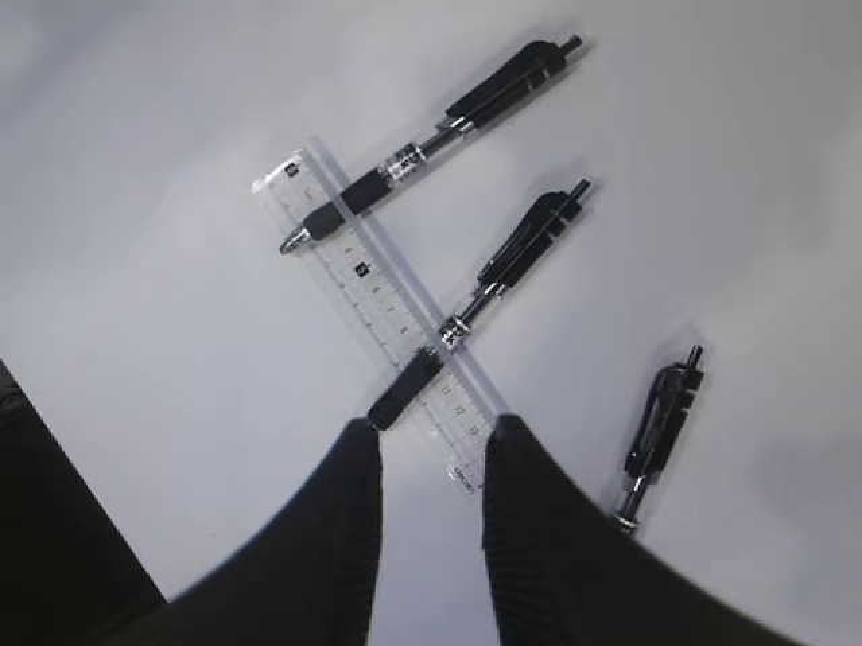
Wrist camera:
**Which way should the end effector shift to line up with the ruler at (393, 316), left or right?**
left

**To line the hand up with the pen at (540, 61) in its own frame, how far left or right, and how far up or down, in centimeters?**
right: 4.7 centimeters, then up: 5.0 centimeters

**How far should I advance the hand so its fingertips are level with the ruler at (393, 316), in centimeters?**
about 15.3 centimeters

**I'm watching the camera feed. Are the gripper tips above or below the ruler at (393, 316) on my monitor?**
below

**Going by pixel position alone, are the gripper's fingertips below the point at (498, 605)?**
no

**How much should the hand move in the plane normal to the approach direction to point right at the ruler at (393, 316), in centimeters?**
left: 1.1 centimeters, then down: 5.1 centimeters

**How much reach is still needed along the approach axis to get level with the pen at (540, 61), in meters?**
about 0.170 meters

